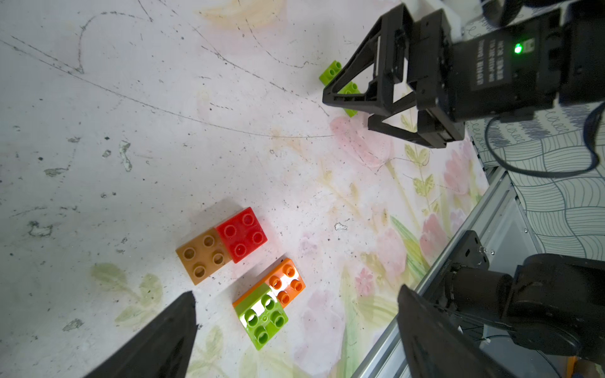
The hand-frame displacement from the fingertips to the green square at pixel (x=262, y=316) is 2.9 cm to the left, 8.0 cm down and 4.7 cm forward.
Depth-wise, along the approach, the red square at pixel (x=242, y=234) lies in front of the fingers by 7.6 cm.
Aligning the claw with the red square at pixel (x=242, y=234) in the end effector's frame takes 4.6 cm to the left and 2.5 cm down.
